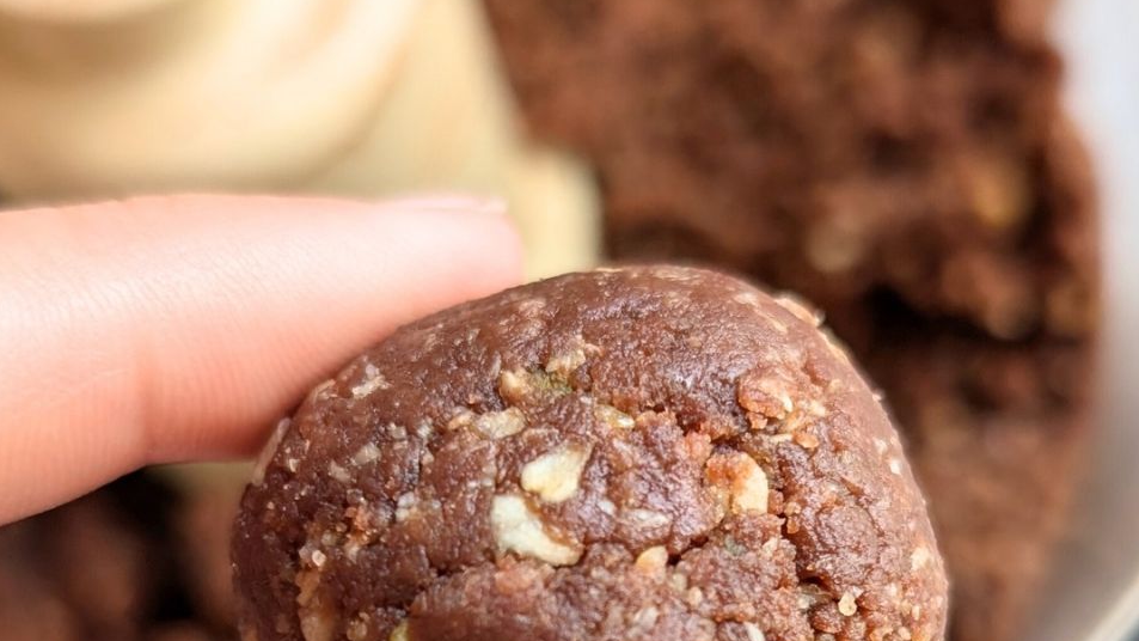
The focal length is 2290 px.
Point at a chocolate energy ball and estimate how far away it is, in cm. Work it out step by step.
Location: (595, 593)
Edges: (234, 560), (940, 622)
Size in the image = √((940 − 234)² + (622 − 560)²) = 709 px
Physical size ≈ 3.6 cm
Distance = focal length × physical size / size in the image = 2290 × 3.6 / 709 = 11.6 cm
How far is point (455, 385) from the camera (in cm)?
11.8
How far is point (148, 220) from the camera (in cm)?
14.4
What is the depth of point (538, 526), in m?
0.11
